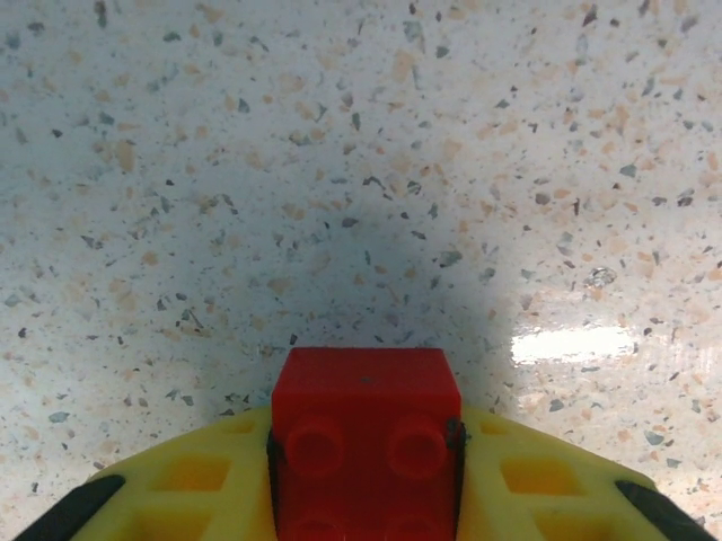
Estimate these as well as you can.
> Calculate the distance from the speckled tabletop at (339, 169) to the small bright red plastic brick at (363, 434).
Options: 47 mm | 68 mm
47 mm
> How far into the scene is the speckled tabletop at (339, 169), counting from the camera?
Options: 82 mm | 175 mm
82 mm
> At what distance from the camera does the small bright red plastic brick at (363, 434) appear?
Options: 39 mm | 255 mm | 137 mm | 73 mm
73 mm
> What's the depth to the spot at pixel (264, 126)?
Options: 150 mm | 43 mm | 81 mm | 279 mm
81 mm
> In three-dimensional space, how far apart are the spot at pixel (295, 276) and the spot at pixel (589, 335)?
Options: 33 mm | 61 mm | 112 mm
61 mm
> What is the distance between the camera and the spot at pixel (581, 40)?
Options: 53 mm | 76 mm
76 mm
